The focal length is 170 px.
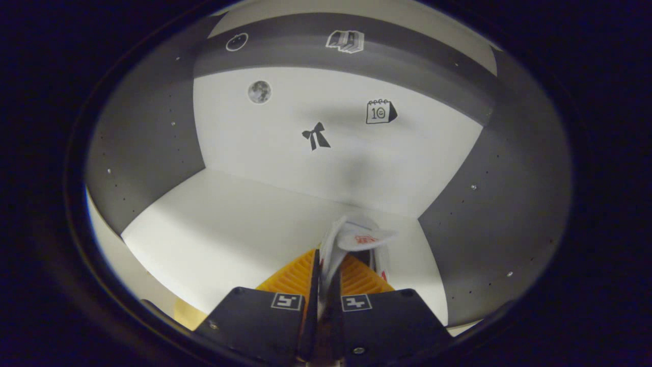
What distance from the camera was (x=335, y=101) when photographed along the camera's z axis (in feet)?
0.571

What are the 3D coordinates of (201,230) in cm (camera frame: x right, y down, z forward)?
(-17.8, 6.9, 17.1)

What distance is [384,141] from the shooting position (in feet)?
0.661

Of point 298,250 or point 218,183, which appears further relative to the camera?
point 218,183

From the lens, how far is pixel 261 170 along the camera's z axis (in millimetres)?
272

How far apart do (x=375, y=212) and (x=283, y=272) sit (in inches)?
9.04

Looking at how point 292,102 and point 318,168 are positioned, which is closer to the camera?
point 292,102

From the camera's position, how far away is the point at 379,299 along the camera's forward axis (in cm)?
6.1

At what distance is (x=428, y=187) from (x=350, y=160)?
5.72 inches

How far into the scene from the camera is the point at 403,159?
214 mm

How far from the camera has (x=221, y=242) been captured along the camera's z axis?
6.60 inches

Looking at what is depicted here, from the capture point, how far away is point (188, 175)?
0.241m

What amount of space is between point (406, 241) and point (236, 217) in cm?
27.7

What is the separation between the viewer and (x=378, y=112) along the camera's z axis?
0.175 meters

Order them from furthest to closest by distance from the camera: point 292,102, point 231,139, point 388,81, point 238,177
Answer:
point 238,177 > point 231,139 > point 292,102 > point 388,81

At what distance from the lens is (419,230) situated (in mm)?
271

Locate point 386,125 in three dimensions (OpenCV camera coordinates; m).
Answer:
(0.075, -0.090, 0.186)

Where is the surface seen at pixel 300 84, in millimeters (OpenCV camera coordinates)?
(-34, -145, 163)

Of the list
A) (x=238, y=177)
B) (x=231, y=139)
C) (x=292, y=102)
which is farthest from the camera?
(x=238, y=177)

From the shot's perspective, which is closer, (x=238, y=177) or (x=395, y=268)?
(x=395, y=268)

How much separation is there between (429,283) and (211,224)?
0.331m

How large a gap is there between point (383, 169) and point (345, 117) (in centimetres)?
10.3

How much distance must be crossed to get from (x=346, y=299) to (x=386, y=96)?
219 millimetres
